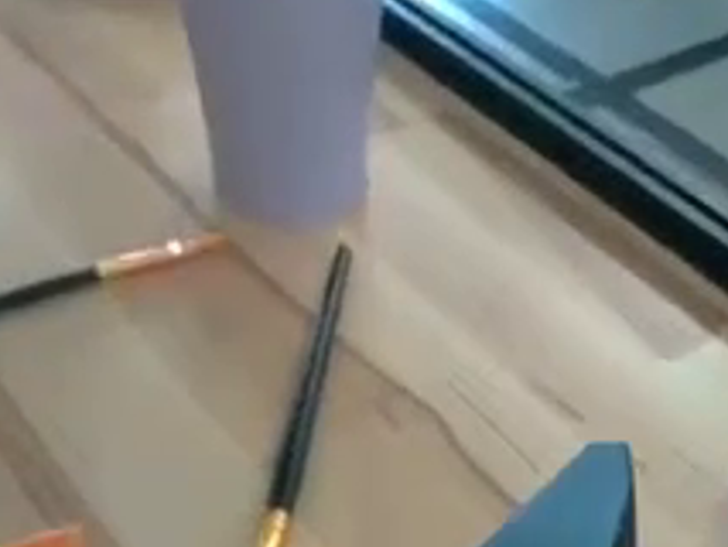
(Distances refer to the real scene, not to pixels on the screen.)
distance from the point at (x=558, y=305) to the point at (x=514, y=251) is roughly 0.035 m
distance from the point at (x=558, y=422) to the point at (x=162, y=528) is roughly 0.125 m
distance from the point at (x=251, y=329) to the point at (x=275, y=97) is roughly 0.081 m
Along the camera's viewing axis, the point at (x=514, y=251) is 0.429 m out.
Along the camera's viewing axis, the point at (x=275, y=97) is 0.403 m out.
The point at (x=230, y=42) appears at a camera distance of 0.390 m.
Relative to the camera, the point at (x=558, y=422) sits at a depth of 0.362 m.
